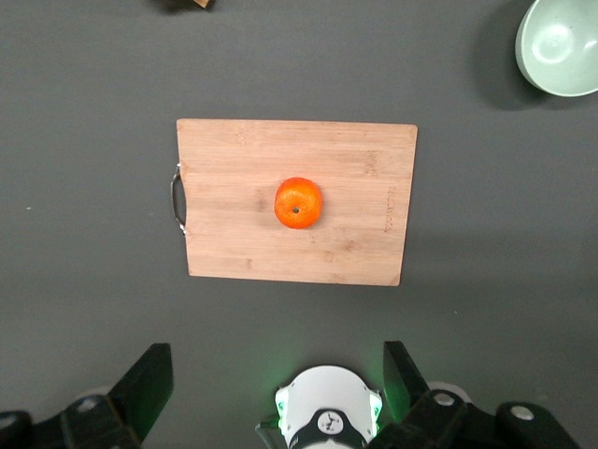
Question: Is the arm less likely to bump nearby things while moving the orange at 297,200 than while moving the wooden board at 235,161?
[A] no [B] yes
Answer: [B]

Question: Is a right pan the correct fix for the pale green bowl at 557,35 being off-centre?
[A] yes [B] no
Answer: [A]

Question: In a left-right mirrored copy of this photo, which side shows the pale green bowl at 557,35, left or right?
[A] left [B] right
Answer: [A]

